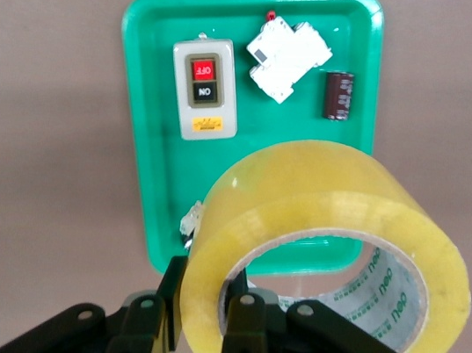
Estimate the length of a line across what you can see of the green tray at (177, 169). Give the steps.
Real size ≈ 26.4 cm
Opposite edges: (135, 134), (375, 109)
Apparent size = √((375 - 135)² + (134 - 109)²) = 241 px
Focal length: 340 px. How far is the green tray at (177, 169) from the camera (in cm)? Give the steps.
Depth = focal length · real size / apparent size = 340 · 26.4 / 241 = 37.2 cm
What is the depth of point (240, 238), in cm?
12.2
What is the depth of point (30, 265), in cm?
44.9
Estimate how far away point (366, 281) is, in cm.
17.2
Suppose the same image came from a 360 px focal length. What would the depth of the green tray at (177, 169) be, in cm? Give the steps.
Depth = focal length · real size / apparent size = 360 · 26.4 / 241 = 39.4 cm
